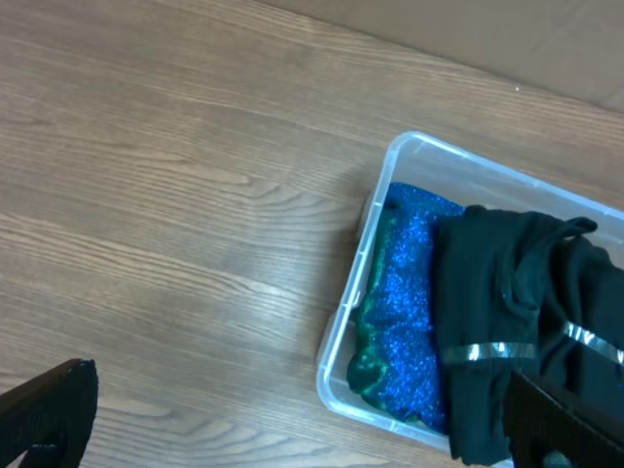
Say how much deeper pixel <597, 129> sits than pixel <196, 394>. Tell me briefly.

Just about 15.9 cm.

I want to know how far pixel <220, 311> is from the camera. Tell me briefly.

About 49.0 cm.

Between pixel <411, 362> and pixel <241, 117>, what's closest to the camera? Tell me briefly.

Pixel <411, 362> is closer.

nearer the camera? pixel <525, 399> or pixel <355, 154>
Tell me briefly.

Pixel <525, 399> sits closer.

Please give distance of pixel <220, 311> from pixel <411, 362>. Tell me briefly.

22.6 cm

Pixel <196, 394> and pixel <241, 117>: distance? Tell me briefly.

I get 34.2 cm.

